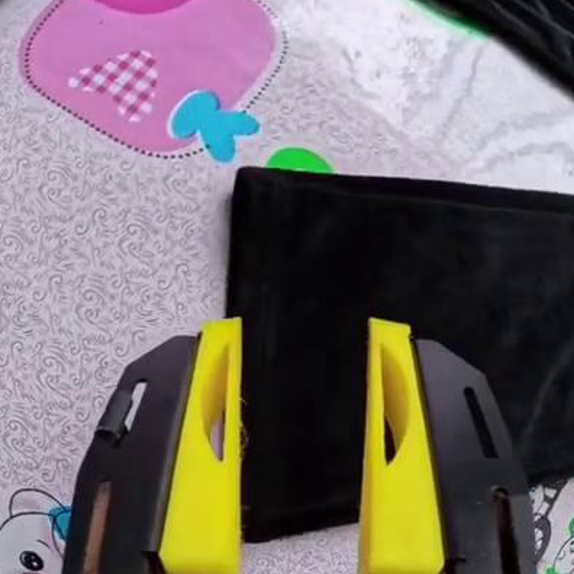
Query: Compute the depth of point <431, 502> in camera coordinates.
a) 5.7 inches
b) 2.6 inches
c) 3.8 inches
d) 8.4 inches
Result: b)
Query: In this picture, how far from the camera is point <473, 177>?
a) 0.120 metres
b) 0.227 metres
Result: b)
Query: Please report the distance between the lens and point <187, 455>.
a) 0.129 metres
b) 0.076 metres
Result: b)
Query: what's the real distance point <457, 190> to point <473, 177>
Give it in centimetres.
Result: 1.9 centimetres
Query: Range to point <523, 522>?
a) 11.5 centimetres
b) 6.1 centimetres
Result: b)
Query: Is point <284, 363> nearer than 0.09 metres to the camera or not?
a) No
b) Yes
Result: a)
